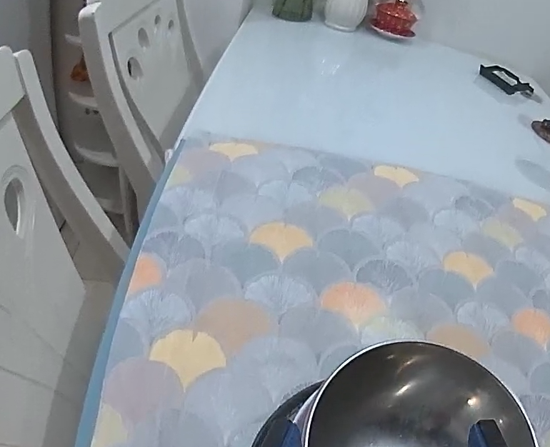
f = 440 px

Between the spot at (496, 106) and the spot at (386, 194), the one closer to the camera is the spot at (386, 194).
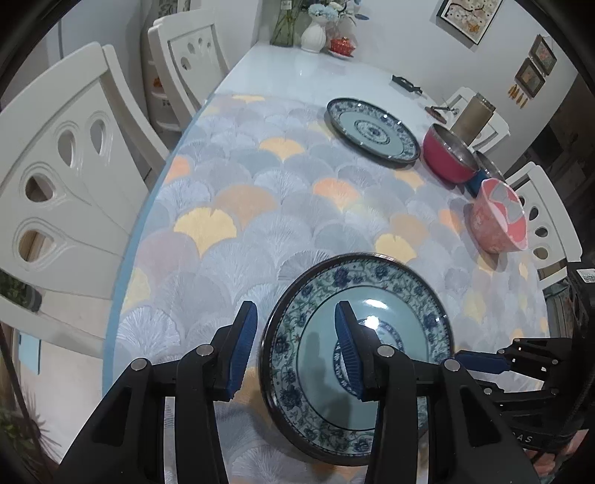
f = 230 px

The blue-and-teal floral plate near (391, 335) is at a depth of 16.6 centimetres.
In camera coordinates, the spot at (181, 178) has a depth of 20.8 centimetres.
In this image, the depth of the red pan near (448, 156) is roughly 28.1 centimetres.
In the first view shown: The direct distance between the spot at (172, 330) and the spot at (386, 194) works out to 28.0 centimetres.
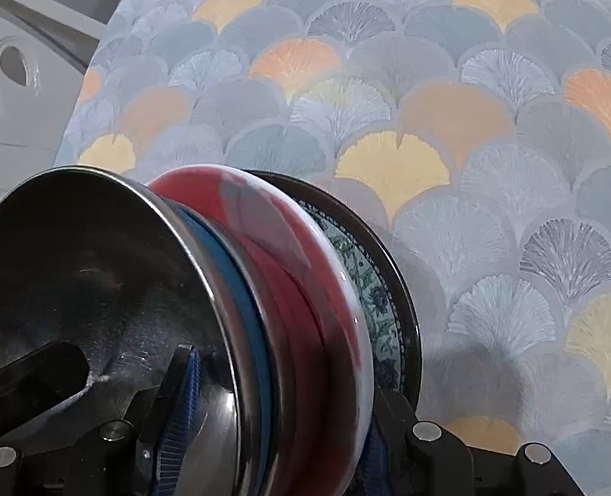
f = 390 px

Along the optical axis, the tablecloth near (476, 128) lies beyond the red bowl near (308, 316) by 8.2 centimetres.
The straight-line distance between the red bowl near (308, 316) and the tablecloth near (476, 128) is 14.5 centimetres.
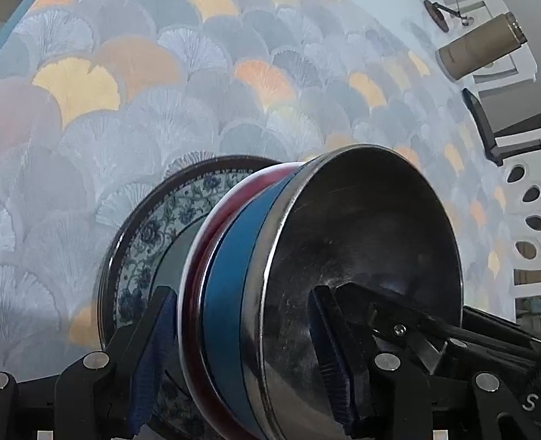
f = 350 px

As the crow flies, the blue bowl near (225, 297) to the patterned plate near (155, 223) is 7.5 centimetres.
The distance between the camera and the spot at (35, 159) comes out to 15.3 centimetres.
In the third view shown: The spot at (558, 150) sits 16.6 centimetres from the camera.
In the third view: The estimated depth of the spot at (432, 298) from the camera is 17.1 centimetres.
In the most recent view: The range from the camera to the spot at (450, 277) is 14.6 centimetres.
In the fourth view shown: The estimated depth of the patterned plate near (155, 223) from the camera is 16.1 centimetres.
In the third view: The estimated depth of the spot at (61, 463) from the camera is 6.2 centimetres.
